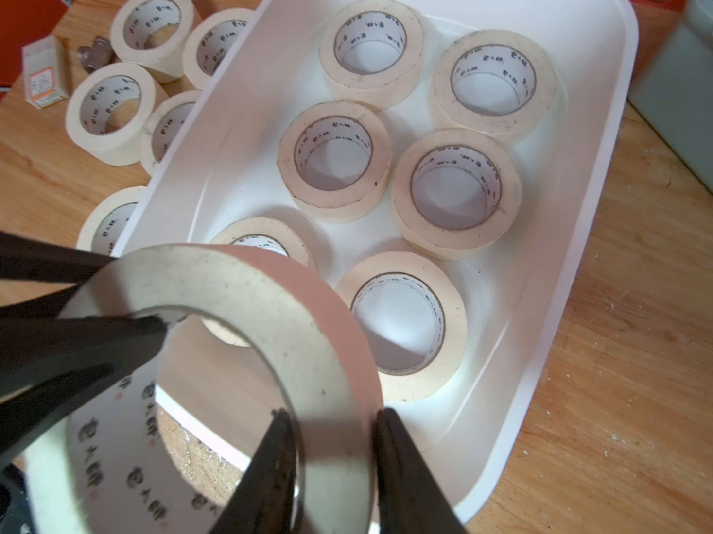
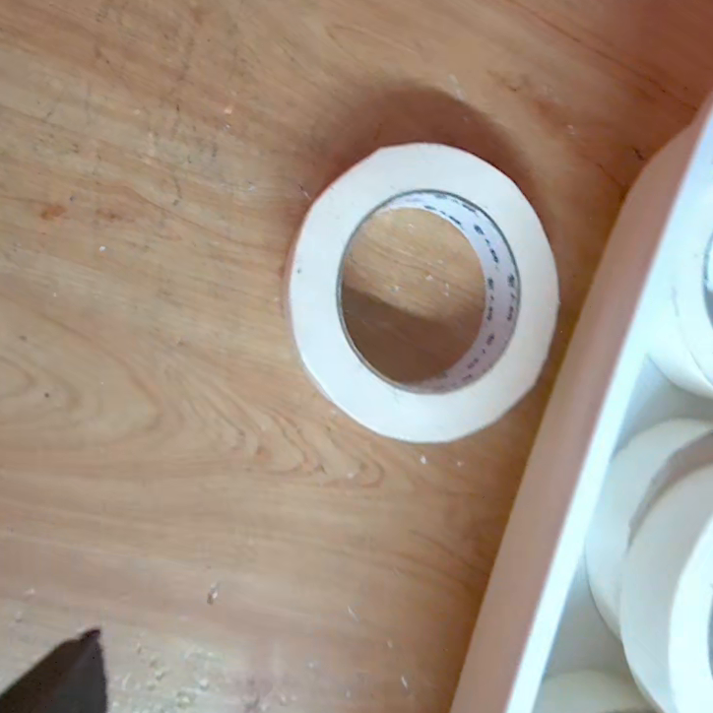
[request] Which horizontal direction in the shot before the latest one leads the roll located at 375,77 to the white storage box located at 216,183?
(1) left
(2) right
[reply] (1)
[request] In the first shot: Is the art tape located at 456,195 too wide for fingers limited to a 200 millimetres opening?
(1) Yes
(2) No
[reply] (2)
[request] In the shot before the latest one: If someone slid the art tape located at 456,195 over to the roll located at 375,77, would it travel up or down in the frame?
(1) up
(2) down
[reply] (1)
